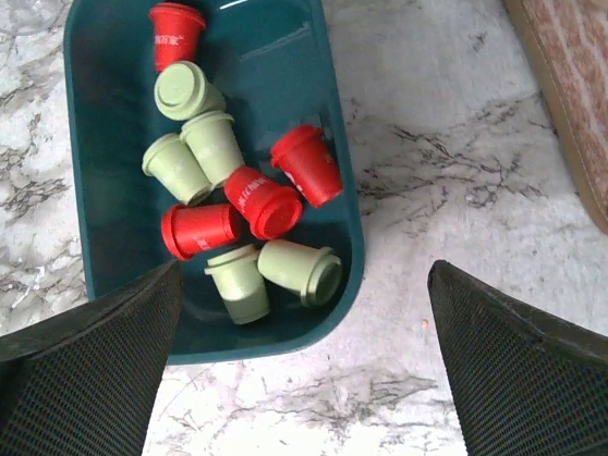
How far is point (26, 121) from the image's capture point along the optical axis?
361mm

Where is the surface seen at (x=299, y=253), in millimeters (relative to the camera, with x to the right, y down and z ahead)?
(-3, 14, 247)

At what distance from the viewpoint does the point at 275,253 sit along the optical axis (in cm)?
25.4

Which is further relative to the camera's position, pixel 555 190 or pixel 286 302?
pixel 286 302

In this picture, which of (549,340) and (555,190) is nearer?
(549,340)

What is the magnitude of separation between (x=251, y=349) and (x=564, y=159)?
0.198 m

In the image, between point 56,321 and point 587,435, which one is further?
point 56,321

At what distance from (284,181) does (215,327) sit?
0.104 metres

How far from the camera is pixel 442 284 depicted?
0.134 metres

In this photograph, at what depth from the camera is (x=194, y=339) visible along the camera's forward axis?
24.9 cm

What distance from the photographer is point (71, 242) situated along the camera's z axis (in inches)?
13.31

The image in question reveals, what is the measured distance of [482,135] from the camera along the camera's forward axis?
24.6cm

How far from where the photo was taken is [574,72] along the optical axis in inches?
8.67

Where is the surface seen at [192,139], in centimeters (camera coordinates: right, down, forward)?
(-7.0, -5.5, 26.8)

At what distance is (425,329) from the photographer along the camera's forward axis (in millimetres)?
250

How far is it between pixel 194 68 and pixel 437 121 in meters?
0.150

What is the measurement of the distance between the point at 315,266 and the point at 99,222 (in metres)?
0.135

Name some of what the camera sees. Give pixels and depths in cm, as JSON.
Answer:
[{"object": "pink mat", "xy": [571, 81], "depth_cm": 22.0}, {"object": "dark teal bin", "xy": [267, 48], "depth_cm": 28.9}]
